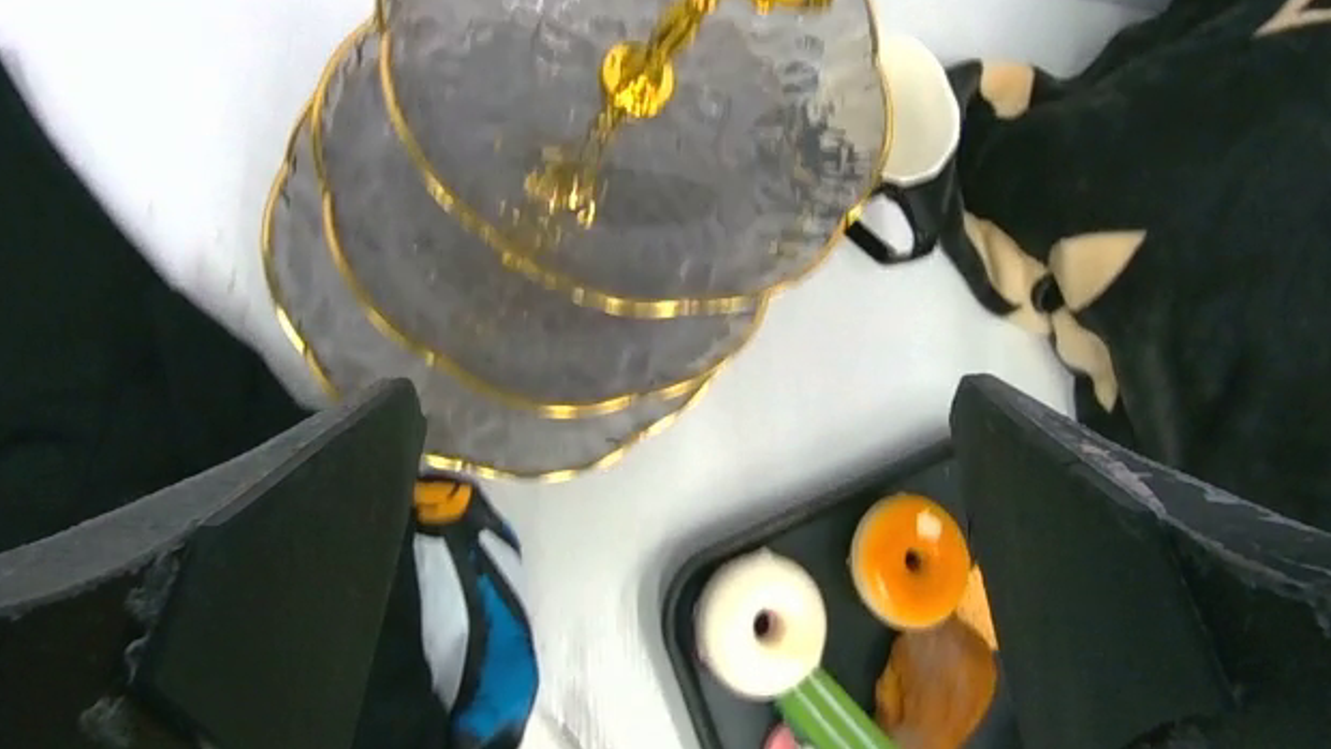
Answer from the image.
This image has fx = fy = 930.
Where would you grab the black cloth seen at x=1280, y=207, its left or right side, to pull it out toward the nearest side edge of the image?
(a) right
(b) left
(a)
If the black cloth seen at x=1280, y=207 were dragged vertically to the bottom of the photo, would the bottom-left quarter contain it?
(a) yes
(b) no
(b)
